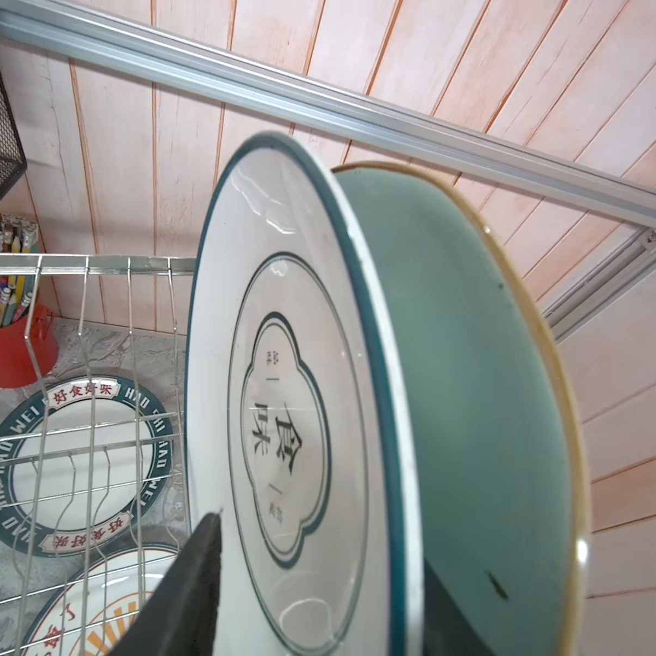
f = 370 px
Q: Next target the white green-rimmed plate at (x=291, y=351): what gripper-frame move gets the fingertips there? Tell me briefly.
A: Looks like 0.0 inches left, 0.5 inches up and 2.4 inches forward.
